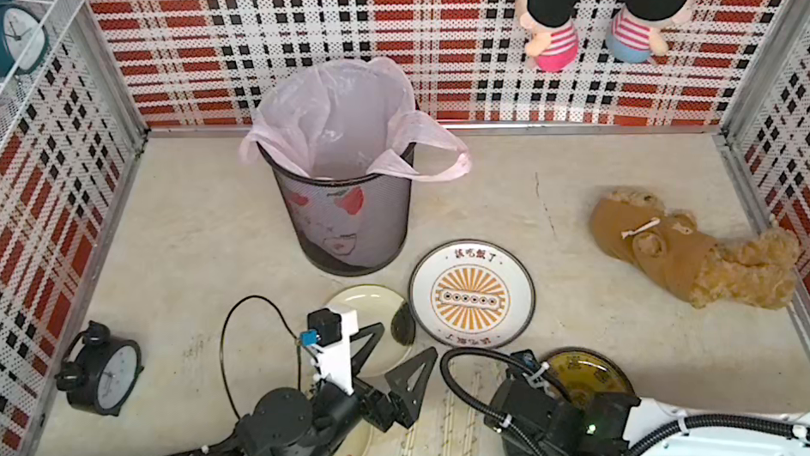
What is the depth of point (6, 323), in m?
0.886
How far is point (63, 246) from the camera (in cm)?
102.2
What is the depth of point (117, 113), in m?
1.196
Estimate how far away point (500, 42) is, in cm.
115.2
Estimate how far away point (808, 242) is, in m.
1.058
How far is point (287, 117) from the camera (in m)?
0.929
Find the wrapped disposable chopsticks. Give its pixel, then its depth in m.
(468, 454), 0.848 m
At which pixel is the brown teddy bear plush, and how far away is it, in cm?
(758, 269), 90.2 cm
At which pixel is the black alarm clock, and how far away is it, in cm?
(100, 373), 82.7 cm
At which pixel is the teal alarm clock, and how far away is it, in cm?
(0, 39), 72.4 cm
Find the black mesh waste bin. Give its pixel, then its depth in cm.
(348, 224), 90.6 cm
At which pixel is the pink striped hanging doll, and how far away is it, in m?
(547, 7), 0.971 m
